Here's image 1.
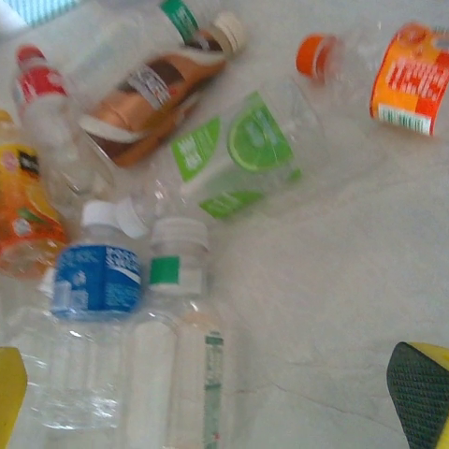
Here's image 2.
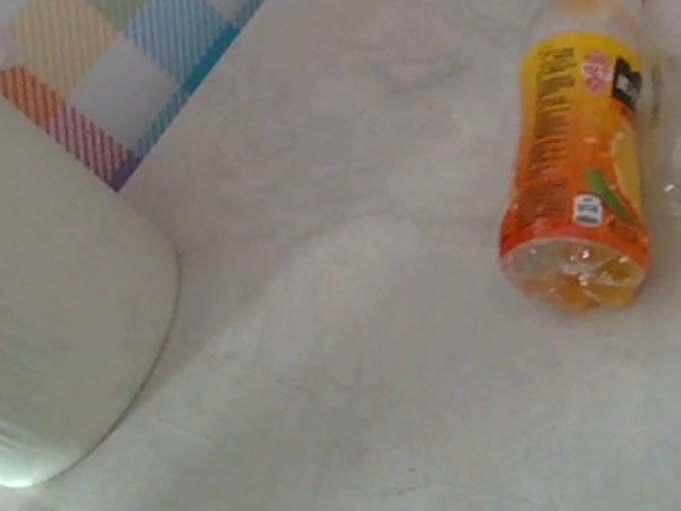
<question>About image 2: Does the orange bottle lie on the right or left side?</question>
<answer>right</answer>
